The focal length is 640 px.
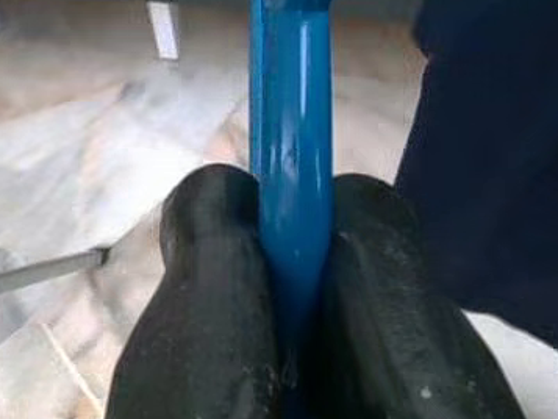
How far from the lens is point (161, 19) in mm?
1059

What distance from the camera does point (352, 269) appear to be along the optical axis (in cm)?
7.2

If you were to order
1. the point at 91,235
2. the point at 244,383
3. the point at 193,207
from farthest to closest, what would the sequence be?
the point at 91,235 > the point at 193,207 > the point at 244,383

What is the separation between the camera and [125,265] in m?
0.92

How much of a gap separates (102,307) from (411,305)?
866mm

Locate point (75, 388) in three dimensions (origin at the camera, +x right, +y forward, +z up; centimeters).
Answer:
(-26.5, 82.2, -23.3)

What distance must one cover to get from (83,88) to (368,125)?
50.8cm

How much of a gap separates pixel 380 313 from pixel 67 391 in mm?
837

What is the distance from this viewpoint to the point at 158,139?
3.421 feet

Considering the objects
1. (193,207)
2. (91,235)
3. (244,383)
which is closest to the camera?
(244,383)

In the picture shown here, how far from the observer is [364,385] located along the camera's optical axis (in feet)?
0.20

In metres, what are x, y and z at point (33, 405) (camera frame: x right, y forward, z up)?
(-0.316, 0.808, -0.252)

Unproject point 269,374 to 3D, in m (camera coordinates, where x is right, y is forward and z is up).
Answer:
(-0.001, 0.060, -0.015)

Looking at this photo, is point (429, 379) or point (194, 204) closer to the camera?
point (429, 379)

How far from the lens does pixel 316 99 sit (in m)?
0.07

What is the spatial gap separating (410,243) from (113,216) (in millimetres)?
924

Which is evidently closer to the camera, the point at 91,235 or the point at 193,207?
the point at 193,207

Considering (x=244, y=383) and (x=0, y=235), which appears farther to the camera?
(x=0, y=235)

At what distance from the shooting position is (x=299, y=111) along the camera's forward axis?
0.07 m

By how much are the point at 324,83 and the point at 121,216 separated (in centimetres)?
92.2

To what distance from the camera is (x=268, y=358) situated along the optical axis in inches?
2.42

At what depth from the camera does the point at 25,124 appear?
3.512 feet
